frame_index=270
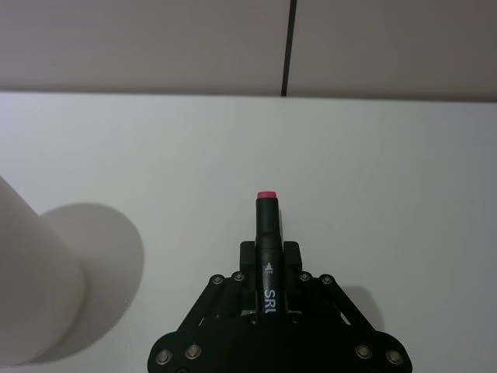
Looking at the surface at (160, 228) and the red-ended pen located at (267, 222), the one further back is the surface at (160, 228).
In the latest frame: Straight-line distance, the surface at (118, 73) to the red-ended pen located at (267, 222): 19.4cm.
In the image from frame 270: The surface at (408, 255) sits 19.1cm from the camera.
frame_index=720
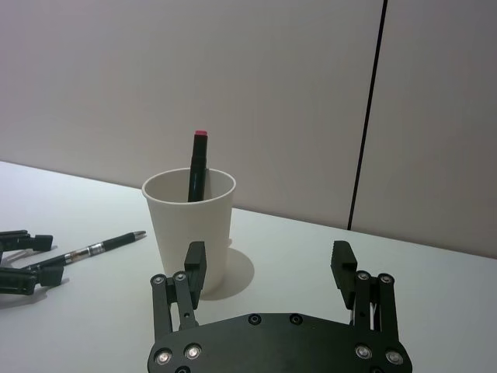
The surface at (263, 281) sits 33.3cm from the camera.
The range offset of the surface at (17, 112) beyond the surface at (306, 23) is 24.2cm.
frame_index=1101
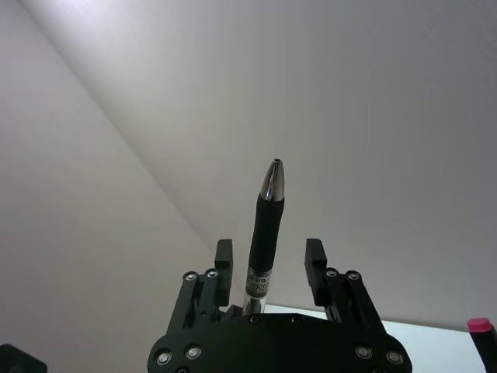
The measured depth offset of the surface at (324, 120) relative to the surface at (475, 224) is 6.2cm.
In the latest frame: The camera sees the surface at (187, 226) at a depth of 93.9cm.
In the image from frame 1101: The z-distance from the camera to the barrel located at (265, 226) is 14.1cm.
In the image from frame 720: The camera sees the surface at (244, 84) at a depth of 41.4cm.
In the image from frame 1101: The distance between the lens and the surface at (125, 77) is 67.9cm.
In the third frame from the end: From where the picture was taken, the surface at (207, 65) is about 24.9cm away.
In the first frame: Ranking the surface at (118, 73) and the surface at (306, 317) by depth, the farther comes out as the surface at (118, 73).
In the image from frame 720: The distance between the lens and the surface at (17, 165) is 65.3cm.
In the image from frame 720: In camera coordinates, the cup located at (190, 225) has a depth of 25.9cm.
